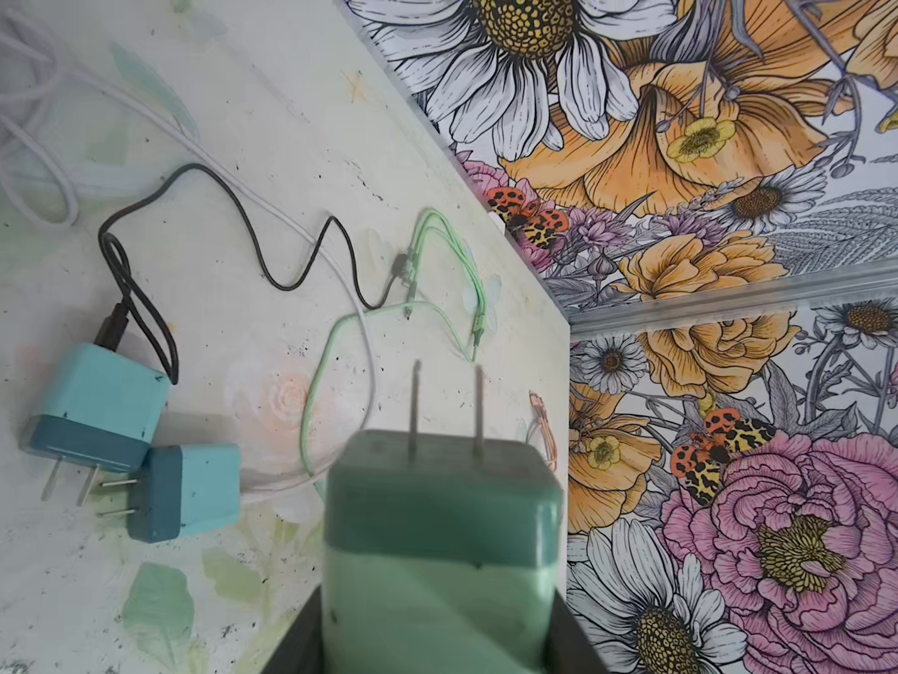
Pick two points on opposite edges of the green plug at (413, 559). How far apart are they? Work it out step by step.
Actual span ~ 3.9 cm
Opposite edges: (324, 555), (557, 567)
Span in the image = sqrt((557 - 324)**2 + (567 - 555)**2) = 233 px
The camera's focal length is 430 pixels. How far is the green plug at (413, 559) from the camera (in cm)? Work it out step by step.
Distance from the camera = focal length * actual span / span in the image = 430 * 3.9 / 233 = 7.2 cm
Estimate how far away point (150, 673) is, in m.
0.21
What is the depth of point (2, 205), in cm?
18.3
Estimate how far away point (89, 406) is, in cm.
17.8
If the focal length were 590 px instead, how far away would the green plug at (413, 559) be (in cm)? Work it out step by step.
Distance from the camera = focal length * actual span / span in the image = 590 * 3.9 / 233 = 9.9 cm
